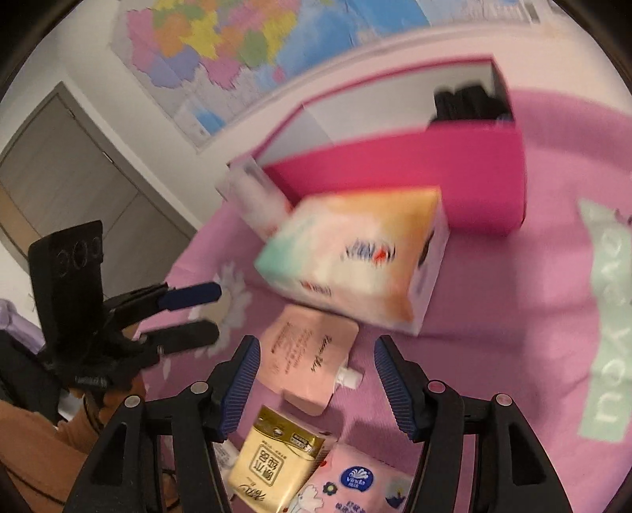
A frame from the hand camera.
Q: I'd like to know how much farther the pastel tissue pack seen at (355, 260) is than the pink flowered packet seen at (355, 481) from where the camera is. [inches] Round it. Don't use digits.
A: Two inches.
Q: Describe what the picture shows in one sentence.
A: A gripper with dark jaws reaches over a pink cloth holding soft packets, a capped pouch and an open box, with another gripper device at the left and a colourful map on the wall behind.
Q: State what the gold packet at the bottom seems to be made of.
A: It seems to be made of thin, flexible plastic film.
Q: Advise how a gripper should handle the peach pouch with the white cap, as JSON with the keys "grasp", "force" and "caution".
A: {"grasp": "close the jaws across the sides of the pouch body", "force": "gentle", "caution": "avoid squeezing hard, as the contents could leak from the cap"}
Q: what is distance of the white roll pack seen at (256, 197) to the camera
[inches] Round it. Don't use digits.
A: Eight inches.
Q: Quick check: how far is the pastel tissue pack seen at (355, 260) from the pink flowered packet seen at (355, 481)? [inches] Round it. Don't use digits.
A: Five inches.
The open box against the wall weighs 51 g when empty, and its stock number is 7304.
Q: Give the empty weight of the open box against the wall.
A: The open box weighs 51 g when empty.
